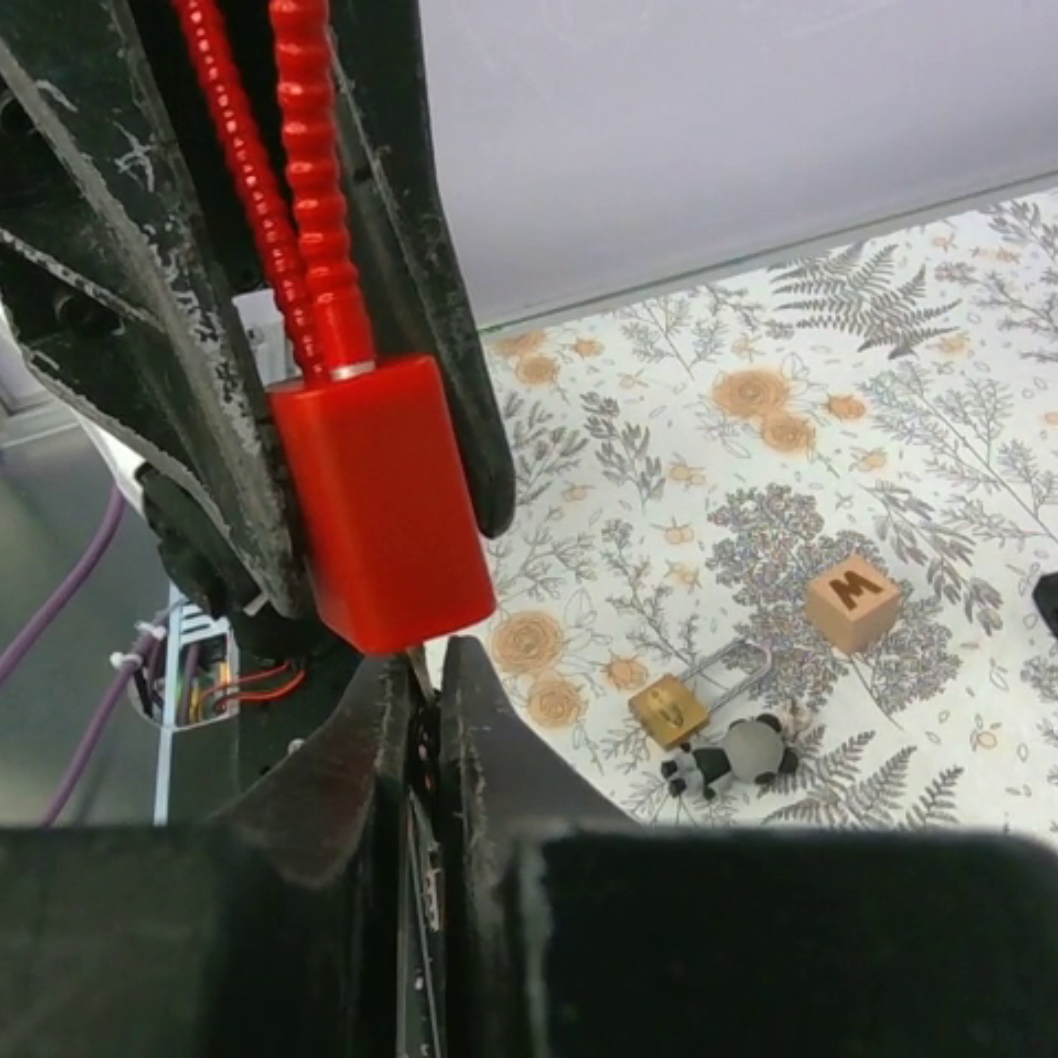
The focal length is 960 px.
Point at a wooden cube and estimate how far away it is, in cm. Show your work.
Position in the image: (854, 596)
Edges: (825, 573), (886, 634)
Size in the image = sqrt((886 - 825)^2 + (634 - 573)^2) = 86 px
True size: about 4.0 cm
Depth = focal length * true size / size in the image = 960 * 4.0 / 86 = 44.7 cm
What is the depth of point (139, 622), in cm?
57.8
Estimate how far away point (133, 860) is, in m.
0.034
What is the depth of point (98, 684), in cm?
55.7
